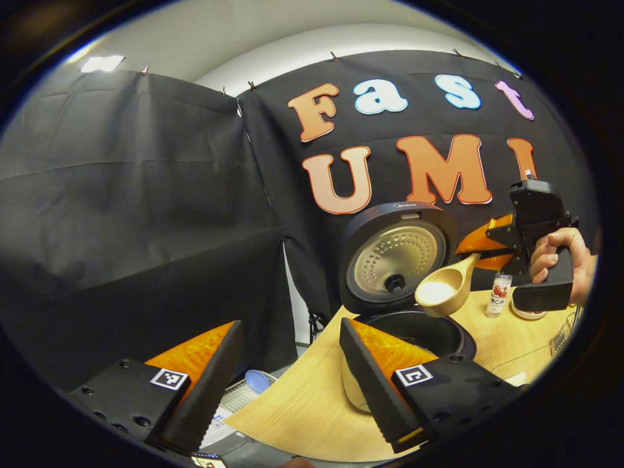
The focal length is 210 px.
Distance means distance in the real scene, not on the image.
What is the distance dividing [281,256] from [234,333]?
97.1 centimetres

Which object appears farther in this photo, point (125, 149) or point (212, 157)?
point (212, 157)

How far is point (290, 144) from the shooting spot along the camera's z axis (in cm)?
96.2

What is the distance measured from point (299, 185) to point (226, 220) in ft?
1.394

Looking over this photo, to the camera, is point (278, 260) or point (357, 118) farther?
point (278, 260)

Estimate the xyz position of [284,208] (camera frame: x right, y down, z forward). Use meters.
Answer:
(-0.140, -0.146, 1.053)

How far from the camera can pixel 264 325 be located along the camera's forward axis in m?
0.956

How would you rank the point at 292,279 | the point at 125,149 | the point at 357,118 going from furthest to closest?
the point at 292,279
the point at 357,118
the point at 125,149

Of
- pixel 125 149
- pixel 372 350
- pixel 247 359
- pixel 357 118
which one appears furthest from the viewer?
pixel 247 359

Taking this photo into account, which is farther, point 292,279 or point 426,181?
point 292,279

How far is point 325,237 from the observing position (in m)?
1.022

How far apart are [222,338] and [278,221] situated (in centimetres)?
99.3

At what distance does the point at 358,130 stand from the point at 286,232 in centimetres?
67.4

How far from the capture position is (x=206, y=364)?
2.90 inches

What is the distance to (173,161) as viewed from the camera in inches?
22.89

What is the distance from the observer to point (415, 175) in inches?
27.19

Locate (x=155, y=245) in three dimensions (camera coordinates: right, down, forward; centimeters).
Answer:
(-45.2, 3.7, 47.7)

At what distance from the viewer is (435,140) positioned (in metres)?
0.612

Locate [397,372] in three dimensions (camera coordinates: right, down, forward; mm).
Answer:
(42, 70, 68)

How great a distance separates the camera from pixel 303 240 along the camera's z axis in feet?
3.573

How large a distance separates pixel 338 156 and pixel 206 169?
55.9 cm

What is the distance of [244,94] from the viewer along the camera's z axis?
101.6 centimetres

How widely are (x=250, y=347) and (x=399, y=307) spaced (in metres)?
0.815
